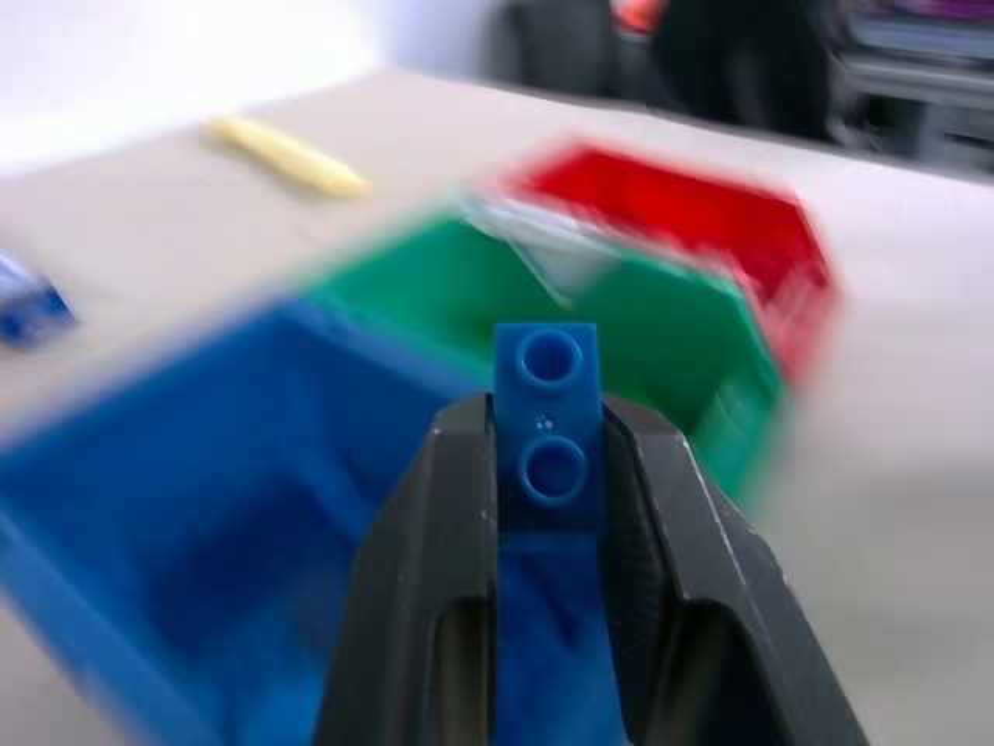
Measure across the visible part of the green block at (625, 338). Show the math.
Physical size ≈ 17.8 cm
Edges: (404, 235), (775, 409)
Size in pixels = sqrt((775 - 404)^2 + (409 - 235)^2) = 410 px
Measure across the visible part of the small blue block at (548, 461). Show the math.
Physical size ≈ 3.0 cm
Edges: (543, 325), (552, 539)
Size in pixels = sqrt((552 - 543)^2 + (539 - 325)^2) = 214 px
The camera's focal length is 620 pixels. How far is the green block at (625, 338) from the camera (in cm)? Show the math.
Distance = focal length * physical size / size in pixels = 620 * 17.8 / 410 = 26.9 cm
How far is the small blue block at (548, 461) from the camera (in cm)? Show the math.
Distance = focal length * physical size / size in pixels = 620 * 3.0 / 214 = 8.7 cm
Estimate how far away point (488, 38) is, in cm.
89.9
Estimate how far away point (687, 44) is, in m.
0.851
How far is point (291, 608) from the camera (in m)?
0.205
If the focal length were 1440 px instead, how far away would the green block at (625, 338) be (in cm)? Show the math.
Distance = focal length * physical size / size in pixels = 1440 * 17.8 / 410 = 62.5 cm
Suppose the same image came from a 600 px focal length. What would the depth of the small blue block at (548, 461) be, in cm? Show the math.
Distance = focal length * physical size / size in pixels = 600 * 3.0 / 214 = 8.4 cm
